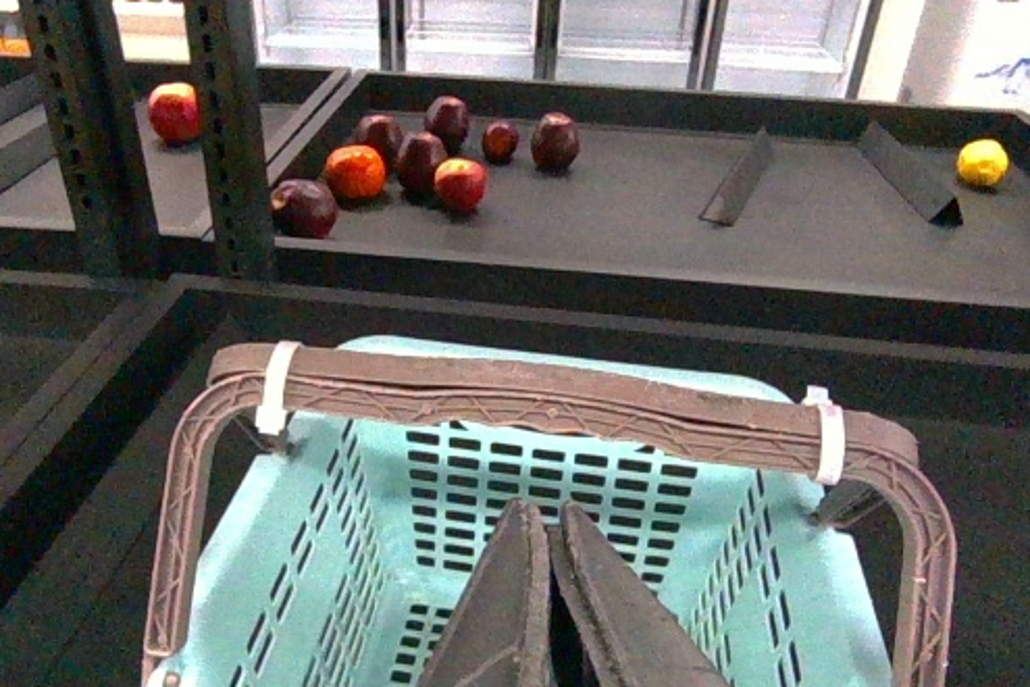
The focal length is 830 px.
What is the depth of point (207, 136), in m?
0.774
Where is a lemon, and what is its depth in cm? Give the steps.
Location: (985, 161)
Endpoints: (983, 138), (983, 190)
Size in pixels = 190 − 138 = 52 px
Physical size ≈ 8.1 cm
Distance = focal length × physical size ÷ size in pixels = 830 × 8.1 ÷ 52 = 129.3 cm
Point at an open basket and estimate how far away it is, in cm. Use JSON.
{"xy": [281, 654], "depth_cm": 41.2}
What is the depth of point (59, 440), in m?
0.630
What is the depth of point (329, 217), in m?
1.078
